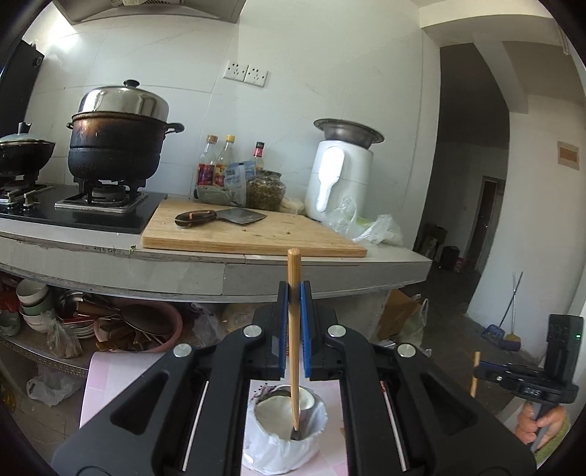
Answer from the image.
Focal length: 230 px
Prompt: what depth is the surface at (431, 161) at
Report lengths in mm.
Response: About 1329 millimeters.

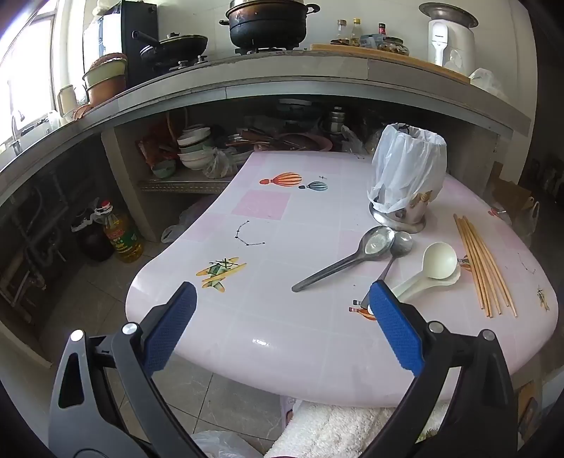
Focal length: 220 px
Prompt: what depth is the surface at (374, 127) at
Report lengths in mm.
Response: About 776 millimeters.

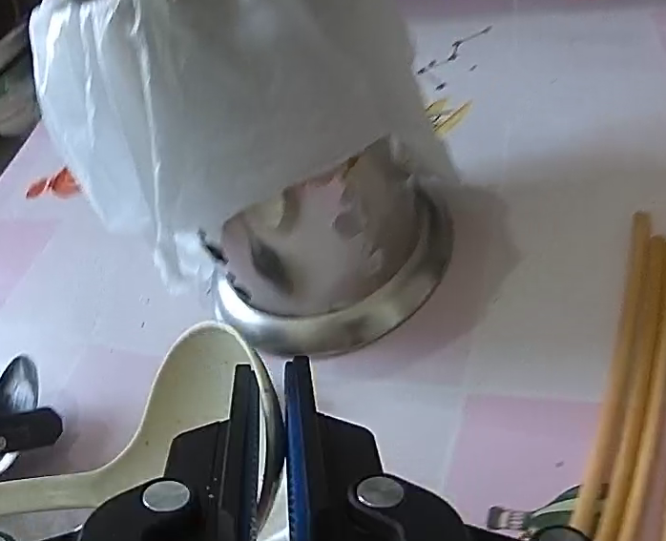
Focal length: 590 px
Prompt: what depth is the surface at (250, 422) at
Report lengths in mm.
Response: About 103 millimeters.

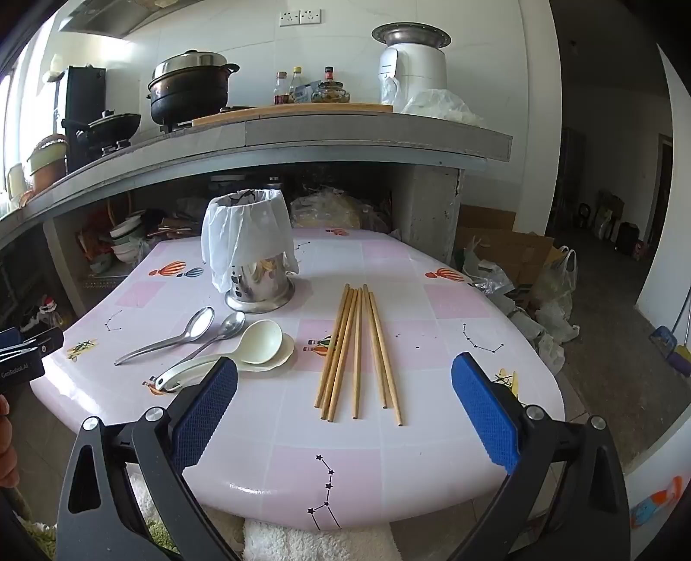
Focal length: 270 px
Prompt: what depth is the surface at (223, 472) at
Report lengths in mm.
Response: About 176 millimeters.

